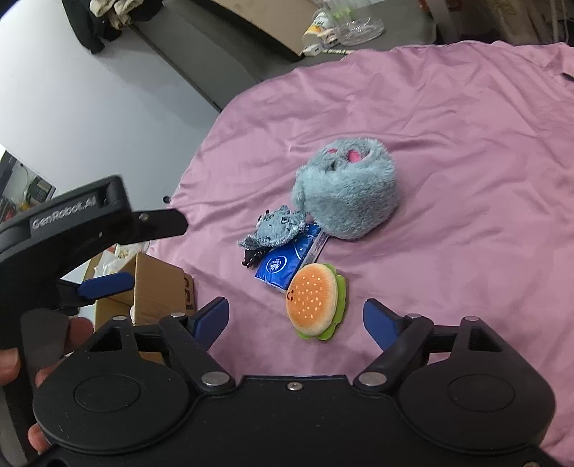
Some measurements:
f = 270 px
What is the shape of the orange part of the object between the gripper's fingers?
It is a rounded oval.

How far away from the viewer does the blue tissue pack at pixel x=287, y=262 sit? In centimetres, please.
24.4 cm.

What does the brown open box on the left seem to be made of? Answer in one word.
Cardboard

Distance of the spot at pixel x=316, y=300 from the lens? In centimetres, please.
20.0 cm.

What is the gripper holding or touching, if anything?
The gripper does not appear to be holding anything; its fingers are open.

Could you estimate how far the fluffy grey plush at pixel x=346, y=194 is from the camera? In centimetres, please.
19.9 cm.

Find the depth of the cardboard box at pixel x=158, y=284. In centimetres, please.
29.2 cm.

